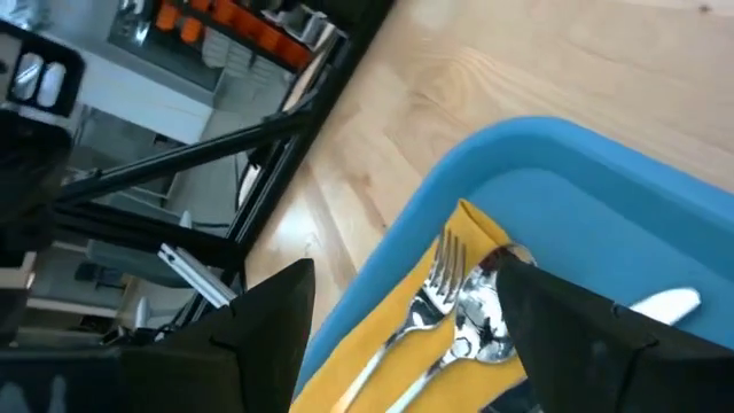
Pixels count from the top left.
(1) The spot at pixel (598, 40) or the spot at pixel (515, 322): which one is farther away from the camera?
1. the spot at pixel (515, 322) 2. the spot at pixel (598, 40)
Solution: 2.
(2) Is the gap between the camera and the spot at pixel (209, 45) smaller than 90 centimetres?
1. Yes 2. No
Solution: 2.
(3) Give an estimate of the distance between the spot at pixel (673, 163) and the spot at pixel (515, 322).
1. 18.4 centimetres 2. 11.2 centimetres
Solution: 2.
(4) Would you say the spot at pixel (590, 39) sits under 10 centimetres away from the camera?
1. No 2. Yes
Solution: 1.
